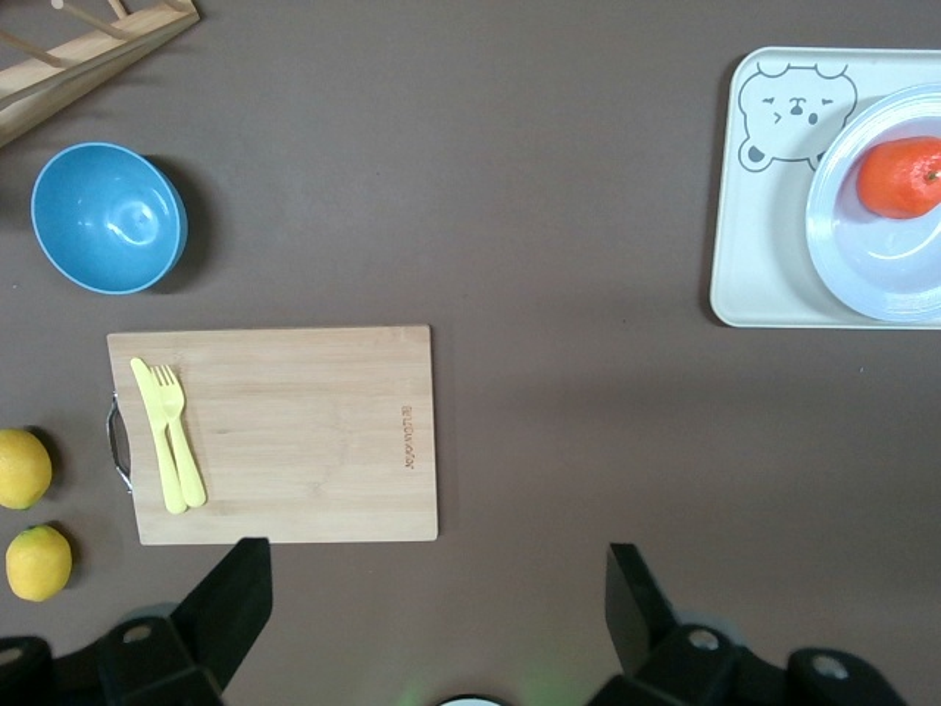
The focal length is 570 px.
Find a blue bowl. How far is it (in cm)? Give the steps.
Location: (109, 216)
Edges: (57, 268), (156, 169)
Size in the image = sqrt((156 - 57)^2 + (268 - 169)^2) = 140 px
Physical size ≈ 13.2 cm
Depth = focal length * physical size / size in the image = 570 * 13.2 / 140 = 53.7 cm
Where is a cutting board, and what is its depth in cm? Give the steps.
Location: (309, 422)
Edges: (129, 439), (433, 433)
Size in the image = sqrt((433 - 129)^2 + (439 - 433)^2) = 304 px
Physical size ≈ 32.4 cm
Depth = focal length * physical size / size in the image = 570 * 32.4 / 304 = 60.8 cm
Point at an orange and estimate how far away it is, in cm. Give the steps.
Location: (900, 172)
Edges: (899, 140), (899, 218)
Size in the image = 218 - 140 = 78 px
Physical size ≈ 7.2 cm
Depth = focal length * physical size / size in the image = 570 * 7.2 / 78 = 52.6 cm
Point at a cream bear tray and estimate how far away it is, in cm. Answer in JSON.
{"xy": [791, 96], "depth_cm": 54.8}
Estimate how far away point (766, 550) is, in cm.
64.8
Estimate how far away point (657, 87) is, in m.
0.546
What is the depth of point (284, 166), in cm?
55.7
